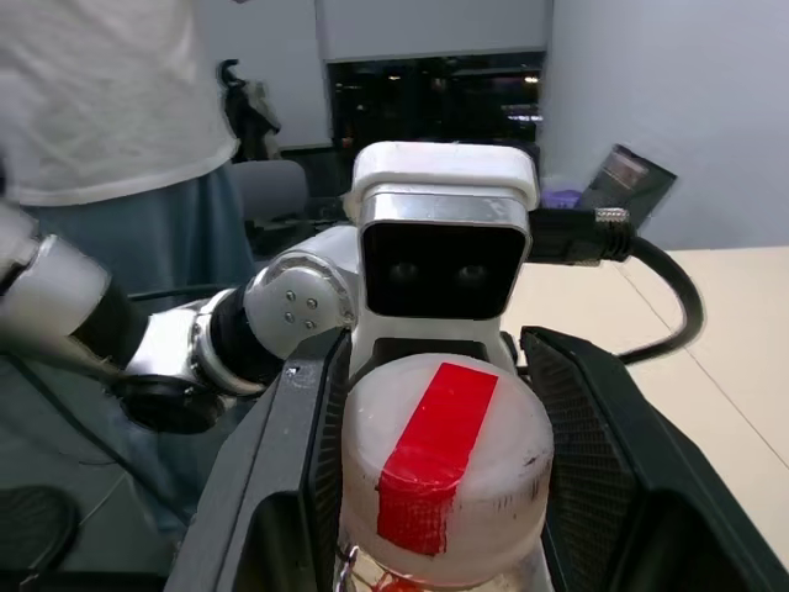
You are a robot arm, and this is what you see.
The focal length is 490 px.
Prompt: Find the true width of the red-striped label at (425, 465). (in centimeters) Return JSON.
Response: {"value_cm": 1.1}

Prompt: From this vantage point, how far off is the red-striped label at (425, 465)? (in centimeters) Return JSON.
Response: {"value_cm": 7.4}

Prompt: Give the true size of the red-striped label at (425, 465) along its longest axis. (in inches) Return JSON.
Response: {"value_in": 1.3}

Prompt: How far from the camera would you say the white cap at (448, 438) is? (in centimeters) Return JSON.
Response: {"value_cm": 7.9}

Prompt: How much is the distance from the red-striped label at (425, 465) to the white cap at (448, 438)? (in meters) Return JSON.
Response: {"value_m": 0.006}

